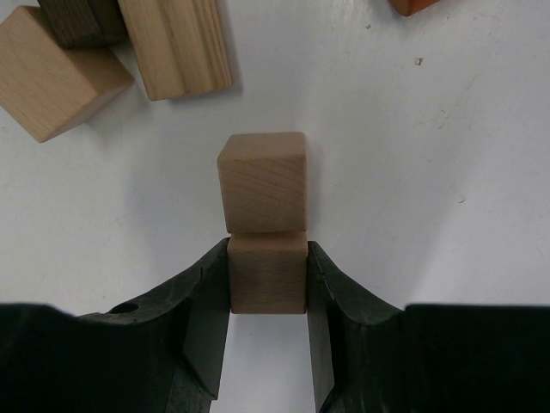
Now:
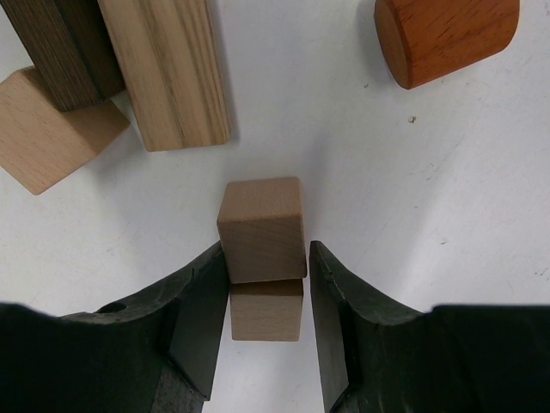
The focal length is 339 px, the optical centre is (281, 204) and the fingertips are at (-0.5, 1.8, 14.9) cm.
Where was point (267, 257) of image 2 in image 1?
[271, 203]
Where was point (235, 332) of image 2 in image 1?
[235, 303]
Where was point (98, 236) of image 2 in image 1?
[106, 204]
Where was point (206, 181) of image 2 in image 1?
[211, 138]
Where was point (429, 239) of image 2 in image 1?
[446, 197]
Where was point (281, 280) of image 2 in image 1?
[284, 232]
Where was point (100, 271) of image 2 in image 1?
[109, 244]
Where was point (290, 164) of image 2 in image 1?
[294, 117]
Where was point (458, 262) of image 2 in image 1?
[480, 224]
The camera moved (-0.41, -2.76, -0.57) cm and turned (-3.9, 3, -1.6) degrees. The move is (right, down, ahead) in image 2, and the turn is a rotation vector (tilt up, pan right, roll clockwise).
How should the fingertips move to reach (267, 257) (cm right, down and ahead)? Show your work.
Match in image 1: (271, 203)
Lens distortion: small
Without the rotation = (271, 203) rotated by (3.9, -3, 1.6) degrees = (253, 179)
Disparity in y = 179 - 257 = -78 px
Pixels from centre = 179 - 204 = -25 px
Depth = (focal length * move down - pixels from centre * move ahead) / disparity = (339 * (-2.76) - (-25) * (-0.57)) / (-78) = (-935.64 - 14.25) / (-78) = -949.89 / (-78) = 12.2 cm
Right of the camera = (x - centre x) * depth / focal length = (267 - 281) * 12.2 / 339 = -0.5 cm
Down from the camera = (y - centre y) * depth / focal length = (257 - 204) * 12.2 / 339 = 1.9 cm
Offset = (right, down, depth) - fingertips = (-0.5, 1.9, 12.2) - (-0.5, 1.8, 14.9) = (0.0, 0.1, -2.7) cm
Would the fingertips close on that exact spot? no
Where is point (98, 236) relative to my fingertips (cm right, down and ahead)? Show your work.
Match in image 1: (106, 204)
Lens distortion: small
Without the rotation = (106, 204) rotated by (3.9, -3, 1.6) degrees = (83, 175)
Disparity in y = 175 - 236 = -61 px
Pixels from centre = 175 - 204 = -29 px
Depth = (focal length * move down - pixels from centre * move ahead) / disparity = (339 * (-2.76) - (-29) * (-0.57)) / (-61) = (-935.64 - 16.53) / (-61) = -952.17 / (-61) = 15.6 cm
Right of the camera = (x - centre x) * depth / focal length = (98 - 281) * 15.6 / 339 = -8.4 cm
Down from the camera = (y - centre y) * depth / focal length = (236 - 204) * 15.6 / 339 = 1.5 cm
Offset = (right, down, depth) - fingertips = (-8.4, 1.5, 15.6) - (-0.5, 1.8, 14.9) = (-7.9, -0.3, 0.7) cm
Would the fingertips close on that exact spot? no
